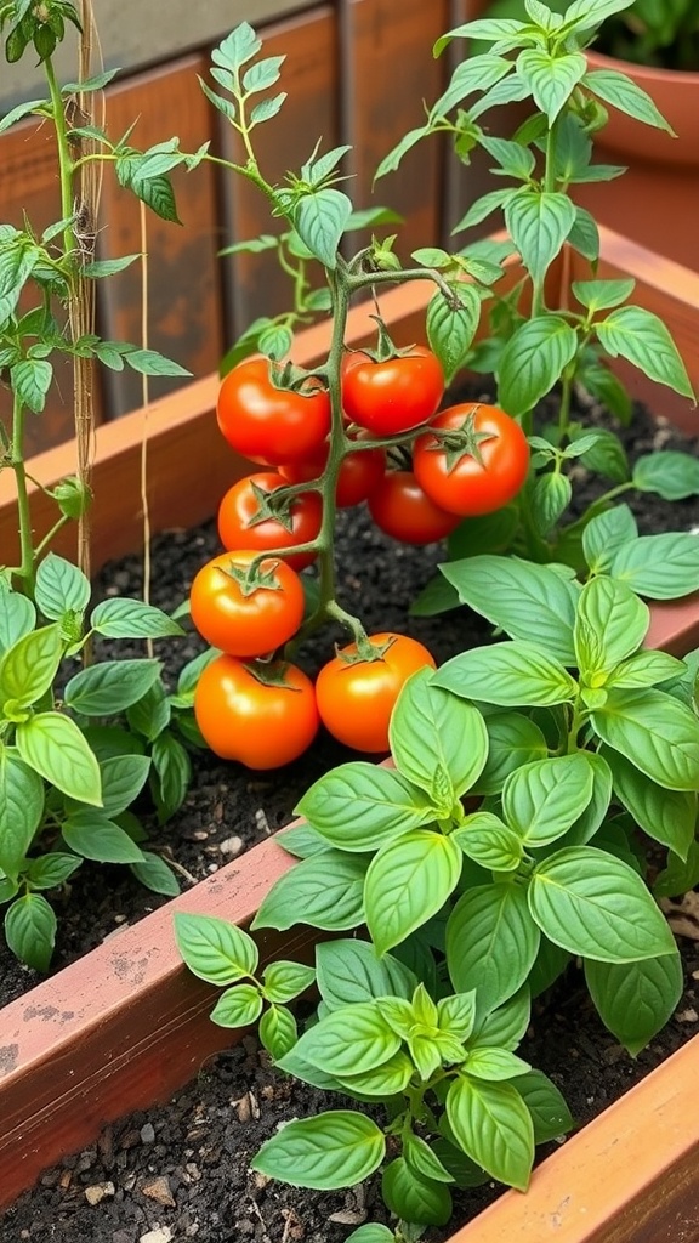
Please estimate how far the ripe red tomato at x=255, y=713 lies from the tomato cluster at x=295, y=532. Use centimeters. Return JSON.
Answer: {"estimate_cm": 10.3}
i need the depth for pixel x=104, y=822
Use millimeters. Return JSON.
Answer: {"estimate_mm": 1166}
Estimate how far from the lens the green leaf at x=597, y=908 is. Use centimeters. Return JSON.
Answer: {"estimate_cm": 104.0}
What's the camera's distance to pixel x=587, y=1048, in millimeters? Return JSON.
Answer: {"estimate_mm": 1160}
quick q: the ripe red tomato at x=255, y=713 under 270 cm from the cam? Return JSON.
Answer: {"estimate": true}
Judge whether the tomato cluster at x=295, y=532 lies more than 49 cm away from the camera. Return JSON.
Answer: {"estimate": true}
